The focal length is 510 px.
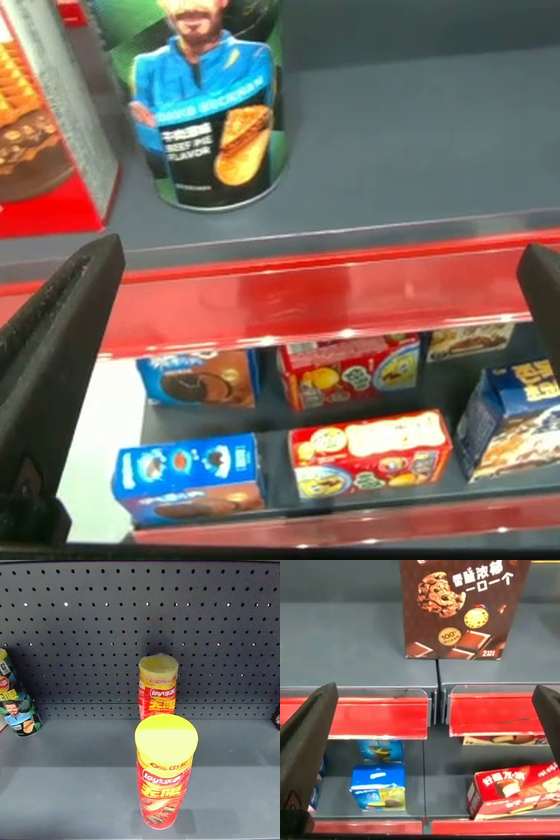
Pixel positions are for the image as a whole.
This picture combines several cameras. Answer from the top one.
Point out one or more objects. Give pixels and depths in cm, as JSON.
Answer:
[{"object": "red rail", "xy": [406, 288], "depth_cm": 21.9}]

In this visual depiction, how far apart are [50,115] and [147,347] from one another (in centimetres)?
10.3

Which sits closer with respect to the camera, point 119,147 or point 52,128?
point 52,128

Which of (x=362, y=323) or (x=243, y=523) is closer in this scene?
(x=362, y=323)

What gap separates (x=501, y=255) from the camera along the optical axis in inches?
8.44

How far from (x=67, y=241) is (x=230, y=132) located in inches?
3.50

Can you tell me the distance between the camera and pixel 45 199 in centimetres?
21.5

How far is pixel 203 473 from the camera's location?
469mm

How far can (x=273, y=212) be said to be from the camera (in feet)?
0.739

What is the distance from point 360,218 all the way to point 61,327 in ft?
0.491

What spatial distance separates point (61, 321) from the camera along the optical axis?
0.095 meters

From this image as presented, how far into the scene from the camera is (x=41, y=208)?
0.719 feet

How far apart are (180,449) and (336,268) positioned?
0.338 metres

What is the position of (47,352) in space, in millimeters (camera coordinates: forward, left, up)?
(88, 40, -13)

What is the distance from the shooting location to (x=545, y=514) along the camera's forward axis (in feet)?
1.690

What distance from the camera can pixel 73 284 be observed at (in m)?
0.106

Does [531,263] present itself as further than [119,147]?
No

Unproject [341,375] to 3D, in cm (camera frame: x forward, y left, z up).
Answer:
(54.8, -6.6, -10.3)
